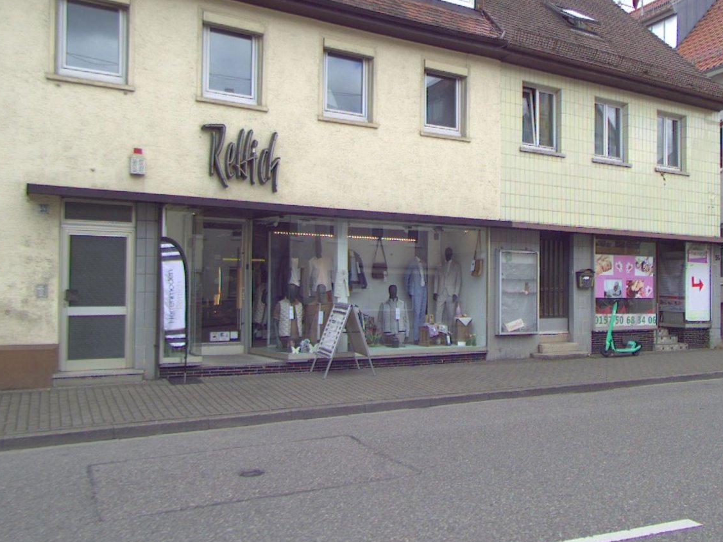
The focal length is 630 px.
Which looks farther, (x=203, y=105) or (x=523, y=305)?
(x=523, y=305)

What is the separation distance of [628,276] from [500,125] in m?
4.63

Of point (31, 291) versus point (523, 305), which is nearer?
point (31, 291)

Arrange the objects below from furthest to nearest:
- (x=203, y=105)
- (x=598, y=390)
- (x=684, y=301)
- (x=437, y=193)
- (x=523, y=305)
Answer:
(x=684, y=301), (x=523, y=305), (x=437, y=193), (x=203, y=105), (x=598, y=390)

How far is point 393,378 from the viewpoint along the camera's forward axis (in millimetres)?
9279

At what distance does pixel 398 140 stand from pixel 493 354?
417cm

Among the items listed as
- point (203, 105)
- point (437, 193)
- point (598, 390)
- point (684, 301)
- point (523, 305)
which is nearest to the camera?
point (598, 390)

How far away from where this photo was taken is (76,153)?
904cm

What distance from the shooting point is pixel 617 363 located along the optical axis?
36.0ft

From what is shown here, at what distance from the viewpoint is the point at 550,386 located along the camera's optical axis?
9172 millimetres

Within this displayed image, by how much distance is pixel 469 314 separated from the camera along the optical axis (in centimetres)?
1246

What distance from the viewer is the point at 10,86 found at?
8.68m

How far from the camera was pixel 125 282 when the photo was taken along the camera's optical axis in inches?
371

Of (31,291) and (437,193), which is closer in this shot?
(31,291)

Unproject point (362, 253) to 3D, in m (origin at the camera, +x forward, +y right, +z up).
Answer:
(12.54, 0.04, 0.35)

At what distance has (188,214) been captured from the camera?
10.3 meters

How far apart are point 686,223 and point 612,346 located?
3977 millimetres

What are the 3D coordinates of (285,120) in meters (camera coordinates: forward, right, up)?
(10.37, -1.24, 2.37)

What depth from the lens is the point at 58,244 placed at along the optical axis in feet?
29.6

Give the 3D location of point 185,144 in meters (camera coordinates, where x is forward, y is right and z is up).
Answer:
(9.68, -2.65, 1.84)

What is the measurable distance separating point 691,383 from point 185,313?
797 centimetres

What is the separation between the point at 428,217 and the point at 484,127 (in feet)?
6.71

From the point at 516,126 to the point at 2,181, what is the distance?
8.95 meters
